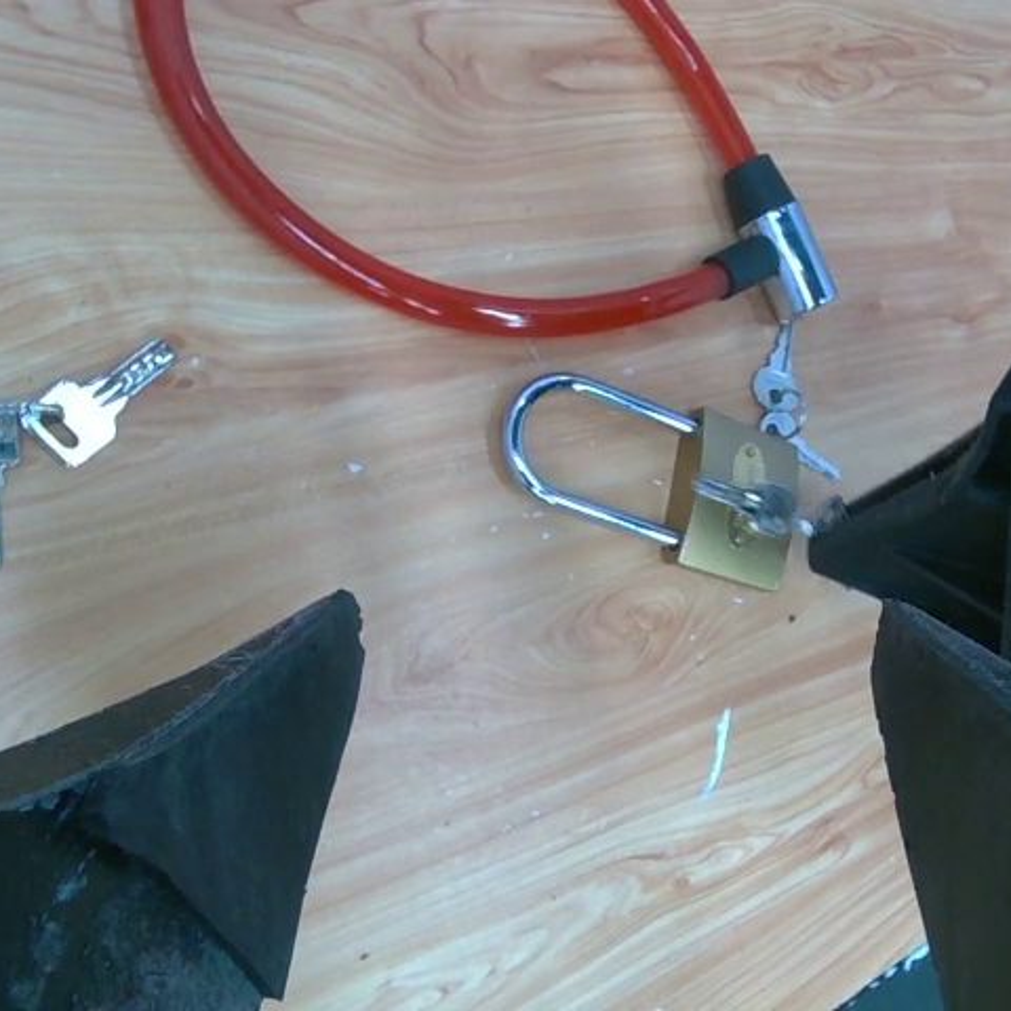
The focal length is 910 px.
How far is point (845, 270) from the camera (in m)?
0.38
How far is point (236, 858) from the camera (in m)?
0.10
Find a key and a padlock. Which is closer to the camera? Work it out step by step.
Key: pixel (70, 420), depth: about 22.7 cm
Padlock: pixel (734, 453), depth: about 32.3 cm
Comparison: 22.7 < 32.3
Closer to the camera: key
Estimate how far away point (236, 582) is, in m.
0.25
